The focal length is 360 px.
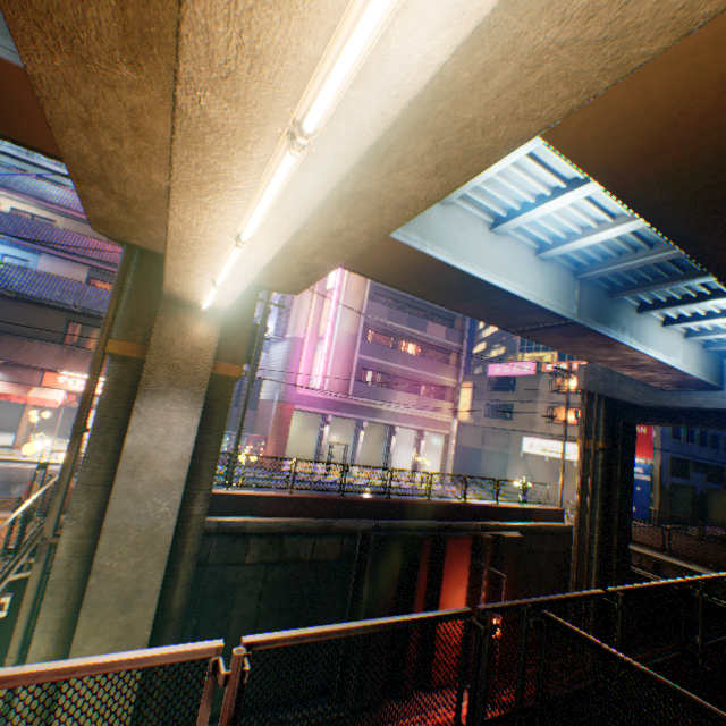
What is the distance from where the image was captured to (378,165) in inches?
164

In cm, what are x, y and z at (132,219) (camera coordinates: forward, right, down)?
(657, -418, -260)

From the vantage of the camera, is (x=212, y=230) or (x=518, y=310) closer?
(x=212, y=230)

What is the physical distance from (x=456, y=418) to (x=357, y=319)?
39.1 ft

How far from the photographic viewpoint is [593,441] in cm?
1936

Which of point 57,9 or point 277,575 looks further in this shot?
point 277,575

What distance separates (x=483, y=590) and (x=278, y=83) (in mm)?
18588

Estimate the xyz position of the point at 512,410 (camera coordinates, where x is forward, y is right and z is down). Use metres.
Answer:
(38.12, 15.67, 4.94)

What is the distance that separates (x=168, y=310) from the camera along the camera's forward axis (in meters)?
9.22

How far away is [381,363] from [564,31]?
25.4 meters

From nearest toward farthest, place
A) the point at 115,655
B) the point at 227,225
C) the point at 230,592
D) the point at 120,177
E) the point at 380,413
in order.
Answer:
the point at 115,655 → the point at 227,225 → the point at 120,177 → the point at 230,592 → the point at 380,413

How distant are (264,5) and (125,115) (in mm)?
2897

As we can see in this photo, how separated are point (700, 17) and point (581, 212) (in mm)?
6400

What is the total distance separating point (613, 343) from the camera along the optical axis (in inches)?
459

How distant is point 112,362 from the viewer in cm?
898

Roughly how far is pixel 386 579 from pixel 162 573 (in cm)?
836

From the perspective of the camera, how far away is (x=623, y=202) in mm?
5316

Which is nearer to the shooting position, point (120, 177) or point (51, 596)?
point (120, 177)

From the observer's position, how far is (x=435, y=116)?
134 inches

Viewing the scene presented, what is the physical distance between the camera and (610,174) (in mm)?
4832

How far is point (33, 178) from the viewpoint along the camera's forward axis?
2184 cm

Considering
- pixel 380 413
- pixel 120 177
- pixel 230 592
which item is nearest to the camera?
pixel 120 177

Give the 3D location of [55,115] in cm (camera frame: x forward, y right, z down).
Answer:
(421, -358, -288)
